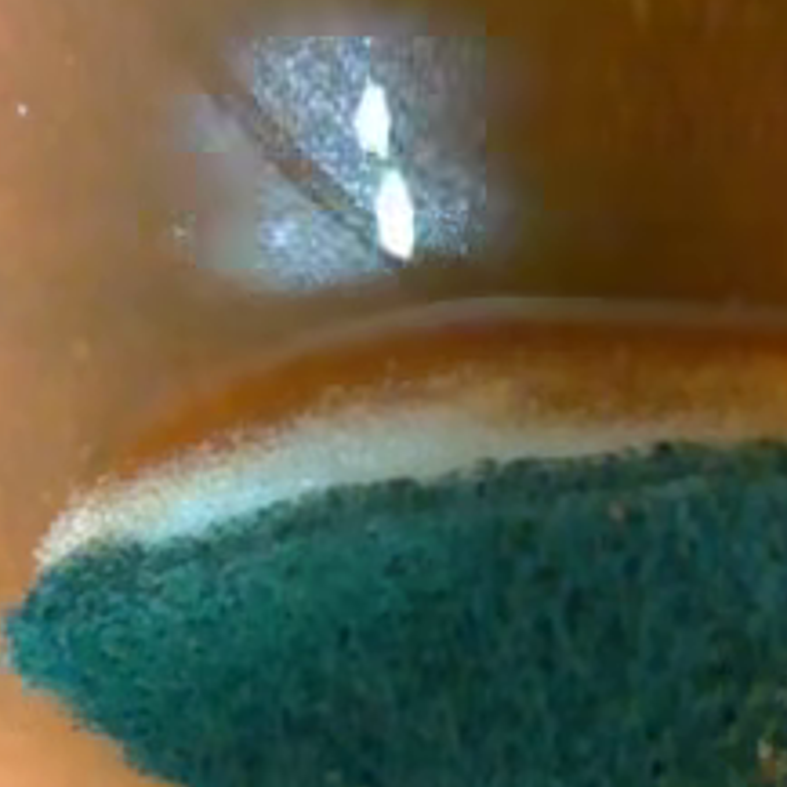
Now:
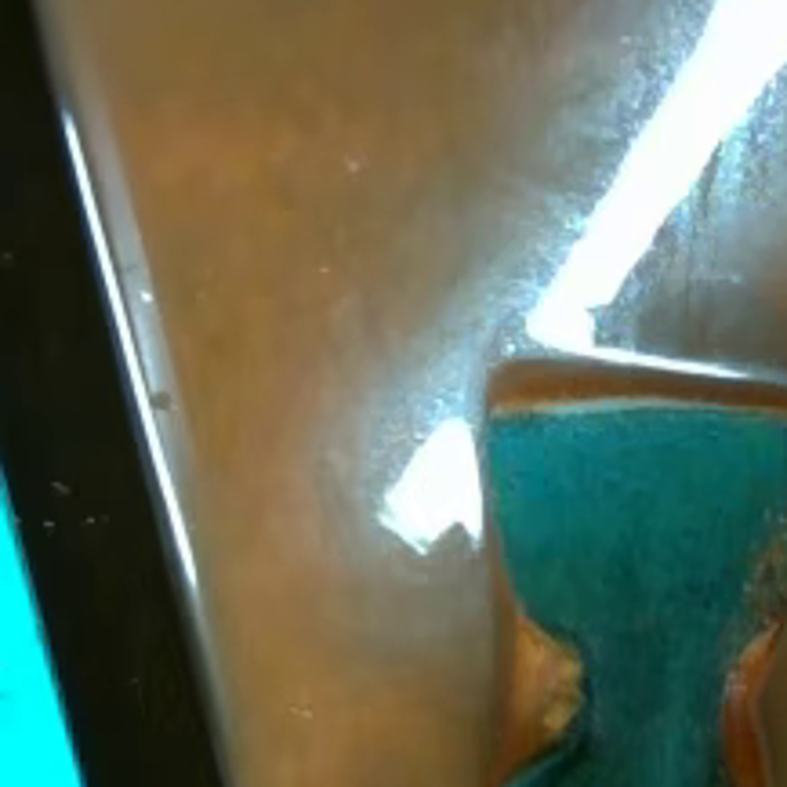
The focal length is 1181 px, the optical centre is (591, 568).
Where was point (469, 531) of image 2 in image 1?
hidden
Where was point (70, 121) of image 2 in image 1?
out of view
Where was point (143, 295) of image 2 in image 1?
out of view
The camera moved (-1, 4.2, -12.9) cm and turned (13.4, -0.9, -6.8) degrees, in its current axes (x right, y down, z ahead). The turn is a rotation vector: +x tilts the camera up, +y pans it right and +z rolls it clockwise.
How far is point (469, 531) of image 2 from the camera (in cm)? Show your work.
In image 1: hidden, so can't triangulate
Estimated depth ≈ 22.0 cm
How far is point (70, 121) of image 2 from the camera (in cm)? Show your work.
In image 1: out of view, so can't triangulate
Estimated depth ≈ 20.8 cm
